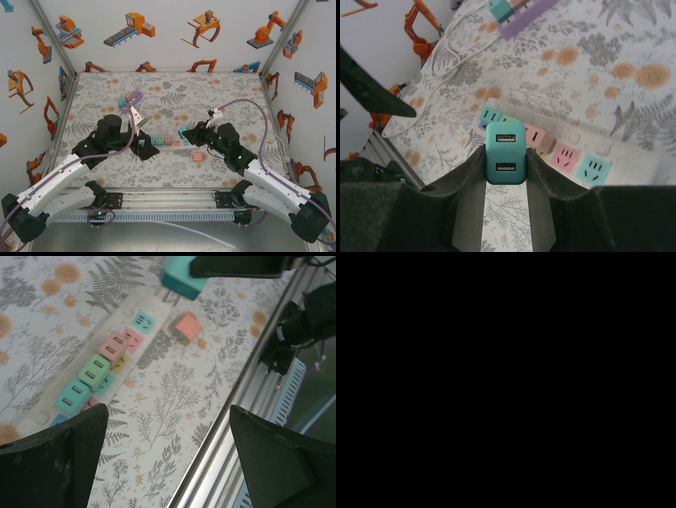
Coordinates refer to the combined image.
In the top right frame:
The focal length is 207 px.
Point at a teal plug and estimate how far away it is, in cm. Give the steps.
Location: (505, 152)
Endpoints: (506, 121), (506, 184)
Span in the image = 184 - 121 = 63 px
Real span ~ 3.9 cm
Distance = focal length * real span / span in the image = 207 * 3.9 / 63 = 12.8 cm
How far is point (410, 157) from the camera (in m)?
0.547
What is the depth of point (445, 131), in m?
0.506
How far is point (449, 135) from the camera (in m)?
0.492
